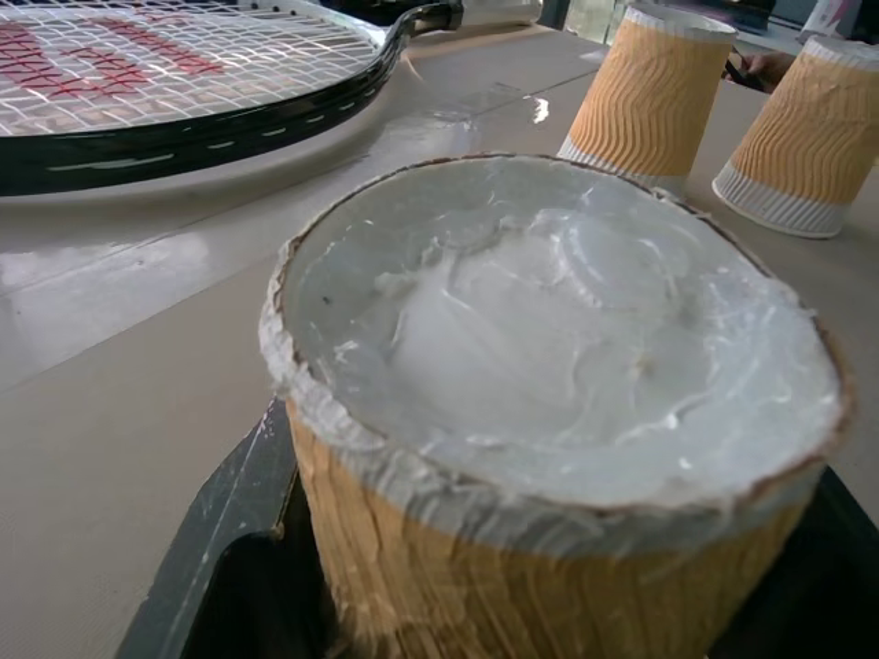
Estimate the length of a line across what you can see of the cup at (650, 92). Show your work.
True size ≈ 5.7 cm
Edges: (596, 74), (709, 112)
Size in the image = √((709 − 596)² + (112 − 74)²) = 119 px
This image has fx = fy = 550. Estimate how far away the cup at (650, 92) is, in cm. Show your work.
Distance = focal length × true size / size in the image = 550 × 5.7 / 119 = 26.3 cm
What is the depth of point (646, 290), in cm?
6.5
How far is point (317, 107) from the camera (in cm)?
25.1
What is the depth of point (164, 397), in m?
0.135
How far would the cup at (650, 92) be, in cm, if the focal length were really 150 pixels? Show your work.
Distance = focal length × true size / size in the image = 150 × 5.7 / 119 = 7.2 cm
